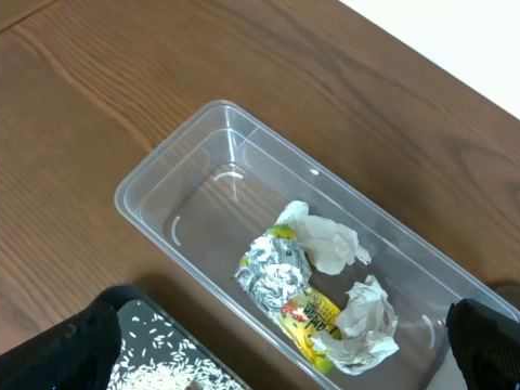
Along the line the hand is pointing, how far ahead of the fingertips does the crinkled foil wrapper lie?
~7.1 in
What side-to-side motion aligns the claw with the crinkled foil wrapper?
left: 0.3 in
